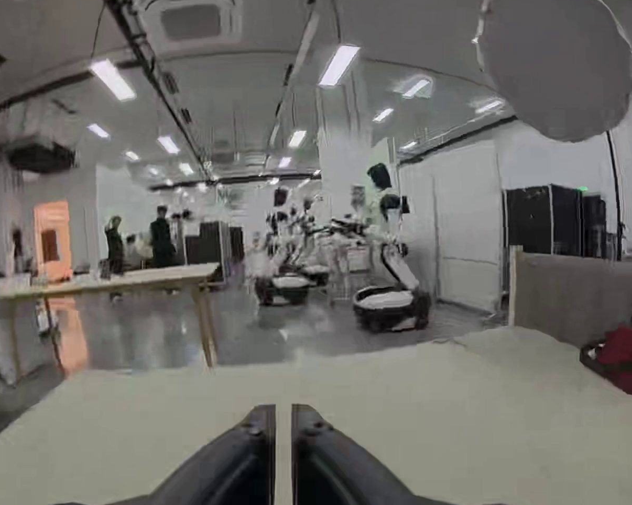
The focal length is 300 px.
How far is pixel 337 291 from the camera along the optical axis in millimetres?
4423

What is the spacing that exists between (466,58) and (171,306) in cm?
816.9

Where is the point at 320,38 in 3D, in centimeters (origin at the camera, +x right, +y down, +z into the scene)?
(21.1, -445.5, 522.1)

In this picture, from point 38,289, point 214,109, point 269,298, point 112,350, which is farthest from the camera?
point 214,109

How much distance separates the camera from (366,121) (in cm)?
599.5

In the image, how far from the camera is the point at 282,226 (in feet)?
12.434

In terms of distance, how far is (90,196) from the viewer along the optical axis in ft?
17.293

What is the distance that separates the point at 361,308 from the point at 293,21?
5214 mm

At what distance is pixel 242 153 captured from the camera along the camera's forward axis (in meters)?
8.407

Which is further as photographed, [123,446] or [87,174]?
[87,174]

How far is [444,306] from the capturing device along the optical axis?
3264 mm

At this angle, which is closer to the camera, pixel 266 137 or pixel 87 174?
pixel 87 174

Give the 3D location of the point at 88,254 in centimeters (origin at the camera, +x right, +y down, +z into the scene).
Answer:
(-499.6, -5.5, 530.6)

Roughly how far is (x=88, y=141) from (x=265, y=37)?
5996mm

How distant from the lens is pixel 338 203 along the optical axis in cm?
604.1

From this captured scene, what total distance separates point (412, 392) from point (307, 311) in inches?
109.03

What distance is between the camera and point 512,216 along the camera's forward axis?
395.5 centimetres

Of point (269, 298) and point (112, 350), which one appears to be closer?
point (112, 350)

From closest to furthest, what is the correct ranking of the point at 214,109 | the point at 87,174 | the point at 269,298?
the point at 269,298
the point at 87,174
the point at 214,109

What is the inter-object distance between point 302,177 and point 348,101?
115.98 inches

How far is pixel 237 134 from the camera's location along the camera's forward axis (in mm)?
8340

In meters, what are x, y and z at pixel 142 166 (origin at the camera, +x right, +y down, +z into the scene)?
(-4.650, -2.476, 7.026)

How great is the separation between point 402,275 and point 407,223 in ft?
5.157
